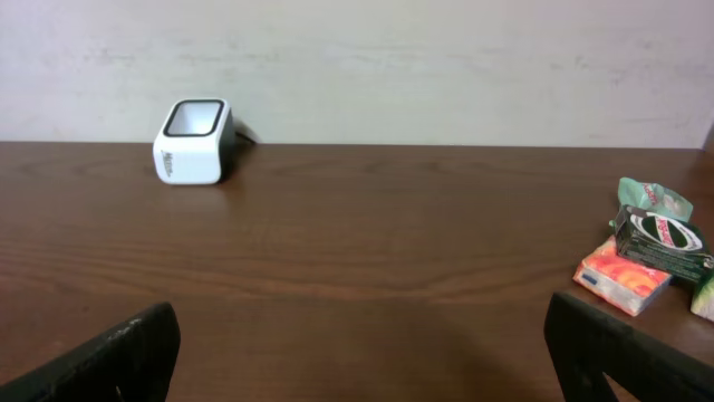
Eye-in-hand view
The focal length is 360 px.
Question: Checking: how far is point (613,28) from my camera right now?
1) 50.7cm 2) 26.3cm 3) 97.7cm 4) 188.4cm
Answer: 1)

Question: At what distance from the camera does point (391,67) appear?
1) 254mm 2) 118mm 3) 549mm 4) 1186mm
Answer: 3)

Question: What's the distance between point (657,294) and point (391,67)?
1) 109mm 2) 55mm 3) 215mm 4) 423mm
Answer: 4)

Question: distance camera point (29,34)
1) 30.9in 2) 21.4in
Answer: 2)

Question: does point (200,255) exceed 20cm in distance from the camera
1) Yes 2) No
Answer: 1)

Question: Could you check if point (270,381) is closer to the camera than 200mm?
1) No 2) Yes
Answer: 1)

